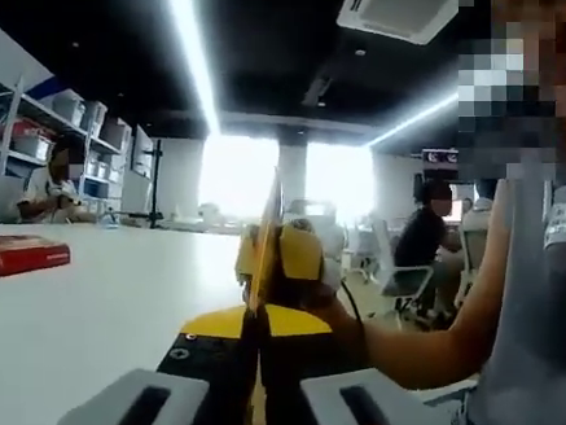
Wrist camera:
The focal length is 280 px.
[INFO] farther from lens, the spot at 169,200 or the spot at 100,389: The spot at 169,200.
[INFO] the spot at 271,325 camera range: 3.8 inches.
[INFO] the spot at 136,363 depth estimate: 8.6 inches.
